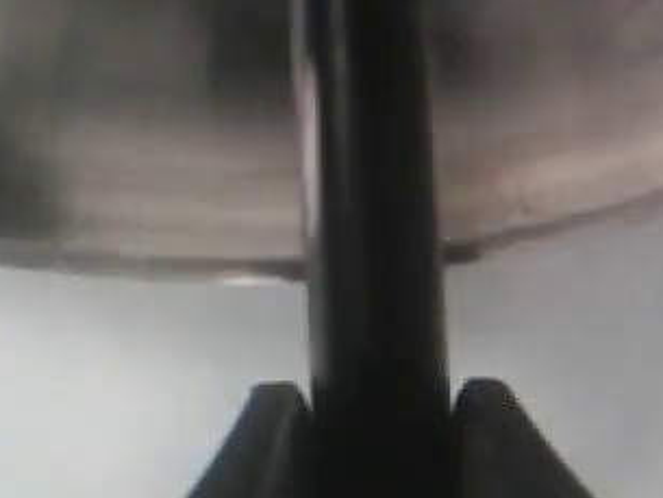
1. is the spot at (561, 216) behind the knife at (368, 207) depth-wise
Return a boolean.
True
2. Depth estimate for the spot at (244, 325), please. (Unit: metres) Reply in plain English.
From where the picture was taken, the spot at (244, 325) is about 0.143 m away.
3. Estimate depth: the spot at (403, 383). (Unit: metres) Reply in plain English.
Looking through the camera, the spot at (403, 383) is about 0.110 m away.
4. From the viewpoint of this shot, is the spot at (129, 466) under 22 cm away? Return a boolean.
True
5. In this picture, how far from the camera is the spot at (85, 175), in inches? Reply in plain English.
From the viewpoint of this photo, the spot at (85, 175) is 5.2 in away.
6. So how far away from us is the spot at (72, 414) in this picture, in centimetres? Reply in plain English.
In camera coordinates, the spot at (72, 414) has a depth of 14.8 cm.
